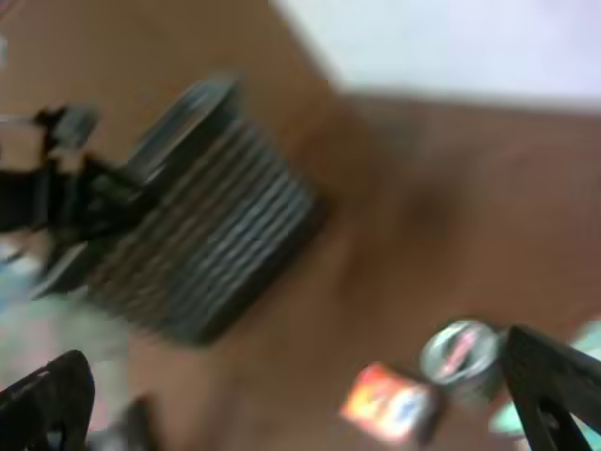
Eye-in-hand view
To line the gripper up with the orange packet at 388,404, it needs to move 10 centimeters to the right.
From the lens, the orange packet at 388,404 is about 38 centimeters away.
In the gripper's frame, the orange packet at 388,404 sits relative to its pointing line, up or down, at 24 centimeters down.
